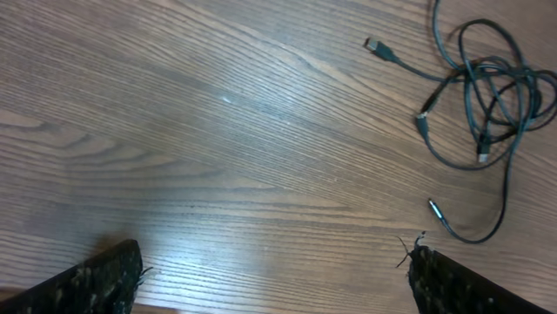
Counting only the direction the gripper points, the small plug at pixel x=374, y=46 is ahead of the jaw tips by 0.30m.
In the gripper's camera frame, the direction toward the small plug at pixel x=374, y=46 is up.
The left-right offset of the small plug at pixel x=374, y=46 with respect to the end effector is 0.12m right.
